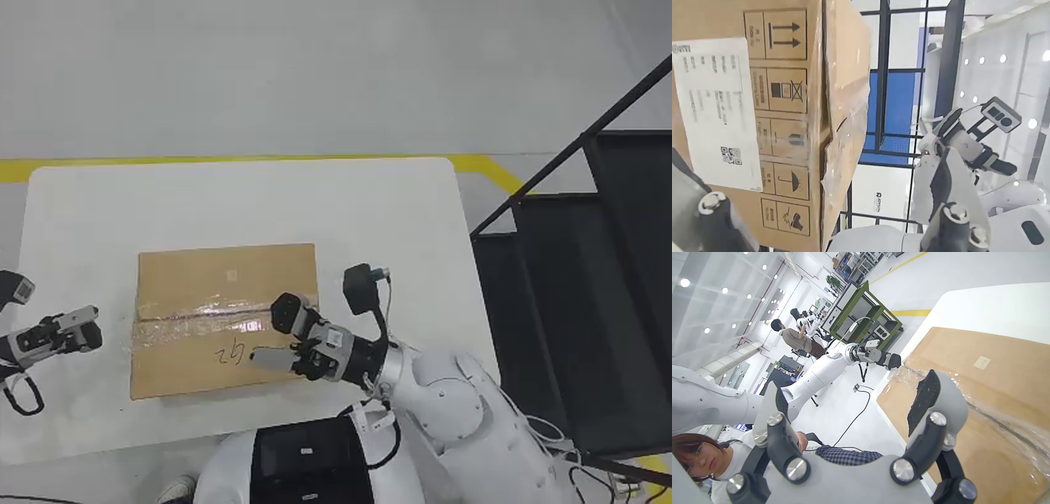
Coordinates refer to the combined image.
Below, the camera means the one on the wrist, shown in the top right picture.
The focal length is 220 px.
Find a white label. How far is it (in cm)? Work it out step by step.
Pixel: (714, 110)
Edge pixels: (707, 39), (724, 186)
Span in pixels = sqrt((724 - 707)**2 + (186 - 39)**2) = 148 px
Actual span ~ 13.1 cm
Distance = focal length * actual span / span in pixels = 220 * 13.1 / 148 = 19.5 cm
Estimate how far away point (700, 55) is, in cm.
17.1
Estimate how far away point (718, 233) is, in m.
0.067
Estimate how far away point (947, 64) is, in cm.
107.3
